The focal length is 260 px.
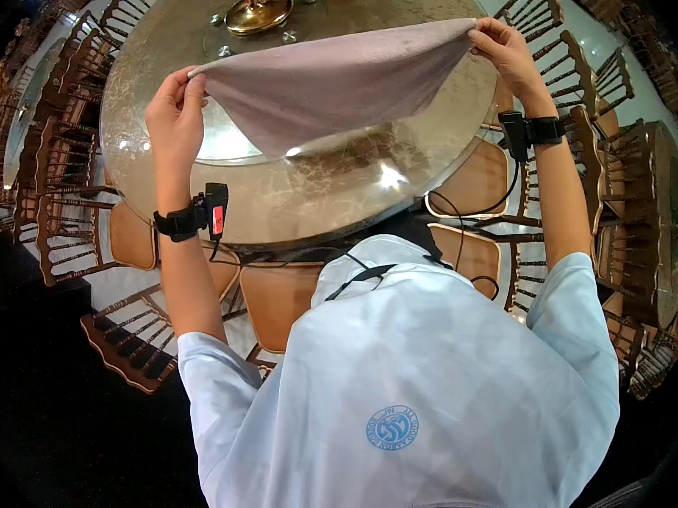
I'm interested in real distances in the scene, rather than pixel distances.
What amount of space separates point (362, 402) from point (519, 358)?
161 millimetres

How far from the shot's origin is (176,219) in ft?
0.790

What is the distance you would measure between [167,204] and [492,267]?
3.481ft

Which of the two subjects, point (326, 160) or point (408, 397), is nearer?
point (408, 397)

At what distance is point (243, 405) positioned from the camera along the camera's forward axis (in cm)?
23.8

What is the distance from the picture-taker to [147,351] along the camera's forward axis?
64.5 cm

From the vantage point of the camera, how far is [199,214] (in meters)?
0.270

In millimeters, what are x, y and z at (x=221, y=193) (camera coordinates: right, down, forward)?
(-140, -71, 285)

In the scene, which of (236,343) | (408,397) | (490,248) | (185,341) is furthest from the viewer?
(236,343)

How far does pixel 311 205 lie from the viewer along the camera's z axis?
618mm

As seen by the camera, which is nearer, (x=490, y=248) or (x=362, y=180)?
(x=362, y=180)

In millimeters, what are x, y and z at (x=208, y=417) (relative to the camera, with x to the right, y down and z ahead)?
(-137, 177, 213)

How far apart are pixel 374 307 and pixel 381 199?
348 mm

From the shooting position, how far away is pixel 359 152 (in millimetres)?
597

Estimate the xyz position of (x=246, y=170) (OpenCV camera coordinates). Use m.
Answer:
(-0.237, -0.213, 0.619)

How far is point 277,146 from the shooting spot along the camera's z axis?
46.6 centimetres

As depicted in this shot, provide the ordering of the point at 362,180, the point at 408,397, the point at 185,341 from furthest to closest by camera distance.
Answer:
the point at 362,180, the point at 185,341, the point at 408,397

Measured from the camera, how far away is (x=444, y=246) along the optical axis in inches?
33.88

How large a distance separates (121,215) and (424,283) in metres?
1.234

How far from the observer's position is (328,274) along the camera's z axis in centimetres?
55.0

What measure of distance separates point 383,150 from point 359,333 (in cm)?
46.2

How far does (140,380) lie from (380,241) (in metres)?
0.785
